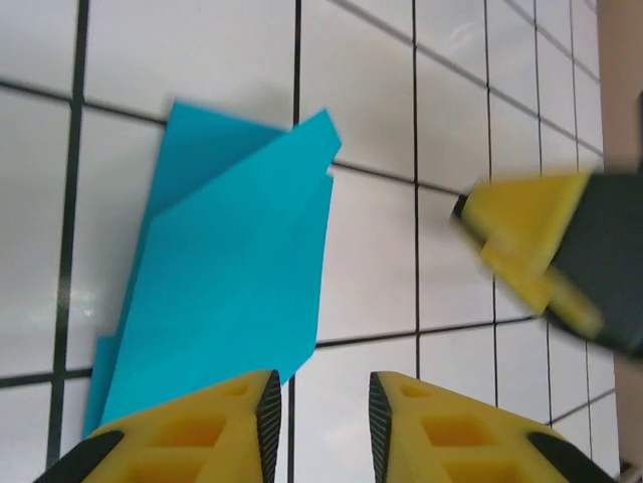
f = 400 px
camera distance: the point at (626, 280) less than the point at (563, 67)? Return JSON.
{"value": true}

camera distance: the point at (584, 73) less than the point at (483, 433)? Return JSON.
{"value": false}

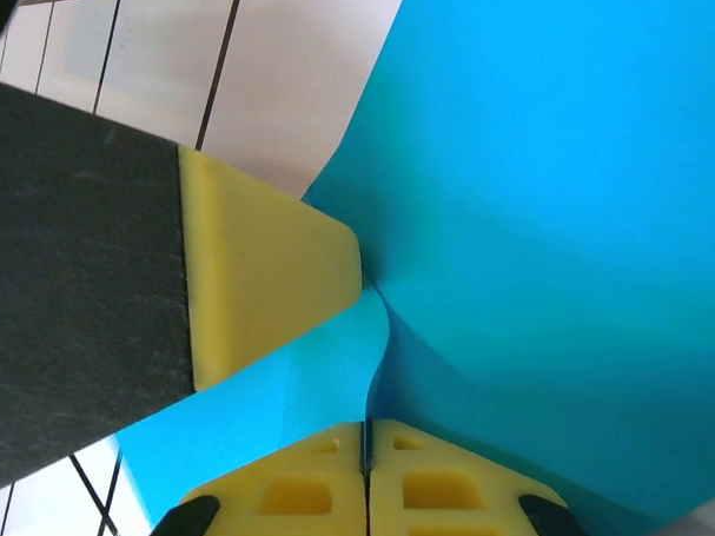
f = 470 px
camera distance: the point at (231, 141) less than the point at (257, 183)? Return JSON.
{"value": false}

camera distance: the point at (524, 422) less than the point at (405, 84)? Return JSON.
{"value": true}

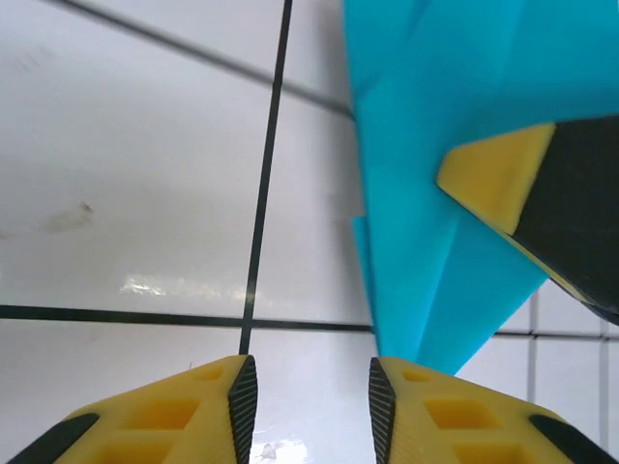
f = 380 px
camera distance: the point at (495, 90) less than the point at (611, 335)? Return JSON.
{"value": true}

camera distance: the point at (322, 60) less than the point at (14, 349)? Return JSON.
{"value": false}

